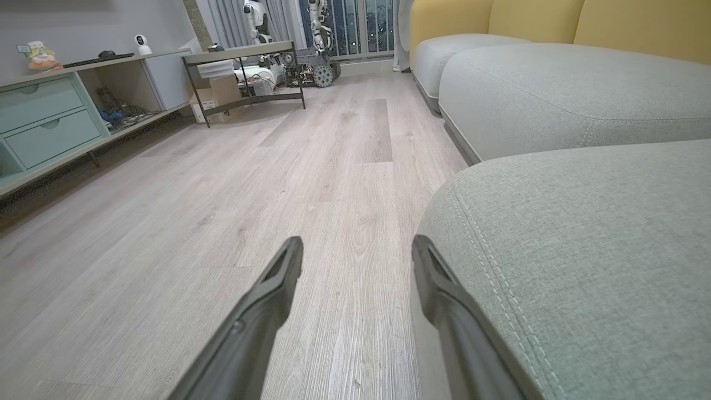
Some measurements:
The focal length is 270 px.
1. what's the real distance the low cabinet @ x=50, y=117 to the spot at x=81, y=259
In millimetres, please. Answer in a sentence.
The Euclidean distance from the low cabinet @ x=50, y=117 to the spot at x=81, y=259 measures 809 millimetres.
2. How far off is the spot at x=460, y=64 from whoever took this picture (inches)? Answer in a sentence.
Along the camera's viewing axis, the spot at x=460, y=64 is 44.8 inches out.
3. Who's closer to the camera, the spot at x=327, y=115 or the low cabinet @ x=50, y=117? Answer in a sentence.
Looking at the spot at x=327, y=115 and the low cabinet @ x=50, y=117, what sits nearer the lens is the low cabinet @ x=50, y=117.
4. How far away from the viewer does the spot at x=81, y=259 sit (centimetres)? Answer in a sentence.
The spot at x=81, y=259 has a depth from the camera of 84.6 centimetres.
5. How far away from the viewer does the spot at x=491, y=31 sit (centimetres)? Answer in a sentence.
The range from the camera to the spot at x=491, y=31 is 212.6 centimetres.
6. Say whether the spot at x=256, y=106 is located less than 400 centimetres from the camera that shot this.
yes
